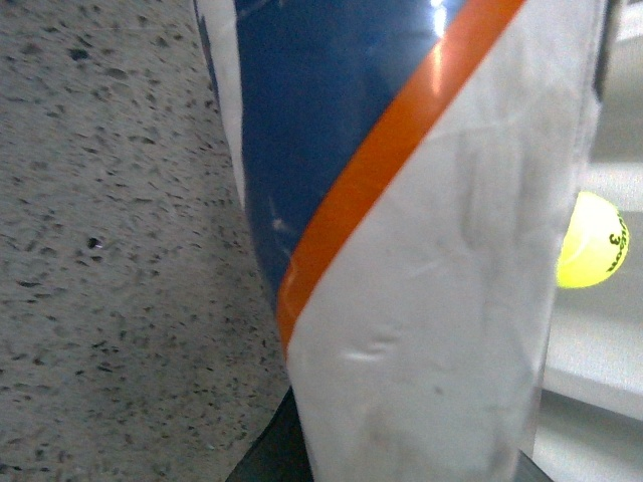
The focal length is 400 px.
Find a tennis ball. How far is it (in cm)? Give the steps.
Location: (597, 238)
Edges: (582, 286), (609, 203)
Size in pixels = sqrt((609 - 582)^2 + (286 - 203)^2) = 87 px
True size ≈ 5.8 cm
Depth = focal length * true size / size in pixels = 400 * 5.8 / 87 = 26.7 cm
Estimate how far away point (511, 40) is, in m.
0.068
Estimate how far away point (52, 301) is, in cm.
9.3
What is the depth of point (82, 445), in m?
0.100
